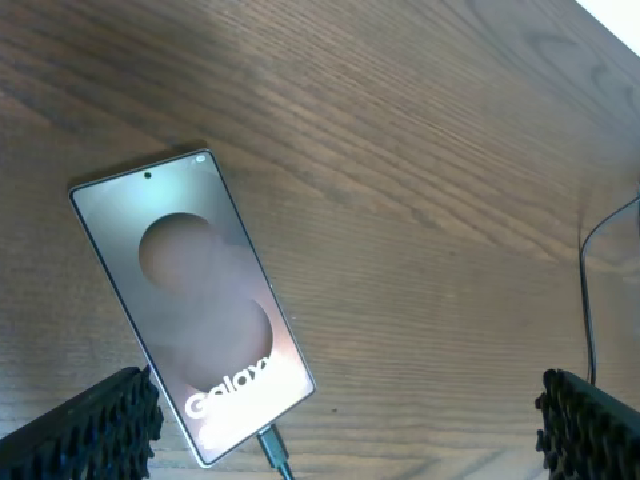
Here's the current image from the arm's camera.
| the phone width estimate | 8 cm |
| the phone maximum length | 16 cm |
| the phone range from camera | 23 cm |
